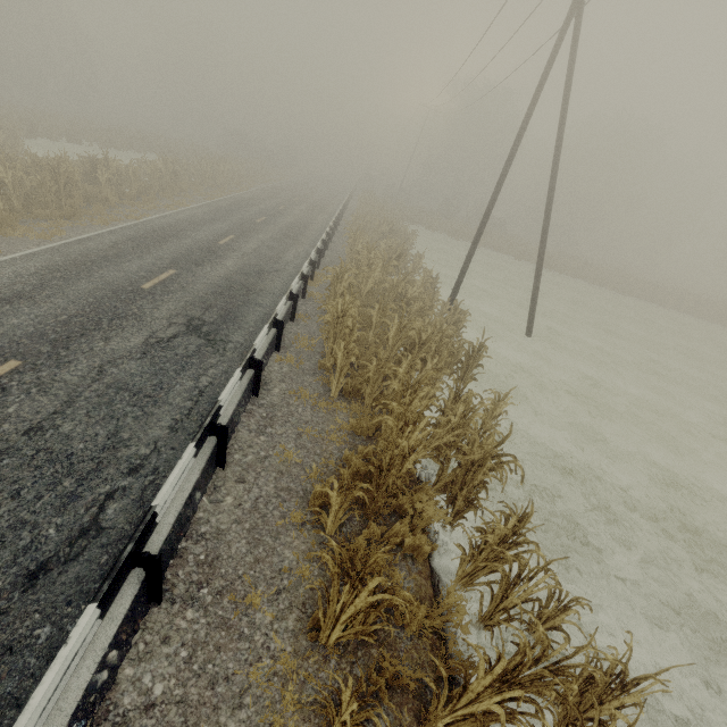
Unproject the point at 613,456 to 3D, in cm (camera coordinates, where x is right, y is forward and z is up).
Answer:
(707, 1026, -261)

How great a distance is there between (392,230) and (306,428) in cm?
1949

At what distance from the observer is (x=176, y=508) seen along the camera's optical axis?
16.1 ft

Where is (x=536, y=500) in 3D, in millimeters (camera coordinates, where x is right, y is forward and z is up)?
(3731, 7828, -2948)

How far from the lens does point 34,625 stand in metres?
3.49

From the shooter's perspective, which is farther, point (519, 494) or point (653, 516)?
point (653, 516)

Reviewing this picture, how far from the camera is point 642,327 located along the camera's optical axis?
25594 mm

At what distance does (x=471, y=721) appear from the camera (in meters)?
3.41

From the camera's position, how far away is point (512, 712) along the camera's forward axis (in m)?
3.18

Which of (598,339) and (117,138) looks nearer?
(598,339)

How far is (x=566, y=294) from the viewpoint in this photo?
30.0 meters

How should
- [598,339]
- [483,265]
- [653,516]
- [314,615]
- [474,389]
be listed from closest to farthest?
1. [314,615]
2. [653,516]
3. [474,389]
4. [598,339]
5. [483,265]

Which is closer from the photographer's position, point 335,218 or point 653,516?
point 653,516

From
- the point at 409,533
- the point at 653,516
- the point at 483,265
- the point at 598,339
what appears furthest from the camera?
the point at 483,265

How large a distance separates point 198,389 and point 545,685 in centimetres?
661

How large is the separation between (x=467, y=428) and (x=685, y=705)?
467 cm

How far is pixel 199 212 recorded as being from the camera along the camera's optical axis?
61.7 feet

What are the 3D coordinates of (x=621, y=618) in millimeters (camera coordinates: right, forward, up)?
(4224, 5941, -4168)
